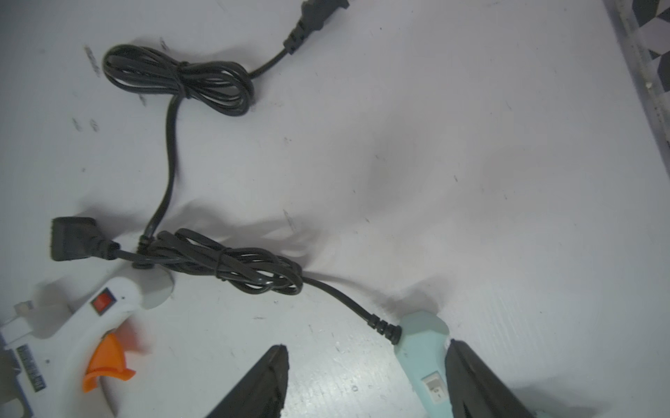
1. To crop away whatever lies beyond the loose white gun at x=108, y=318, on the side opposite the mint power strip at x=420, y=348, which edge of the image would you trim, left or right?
left
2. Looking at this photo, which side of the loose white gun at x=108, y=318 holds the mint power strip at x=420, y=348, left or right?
right
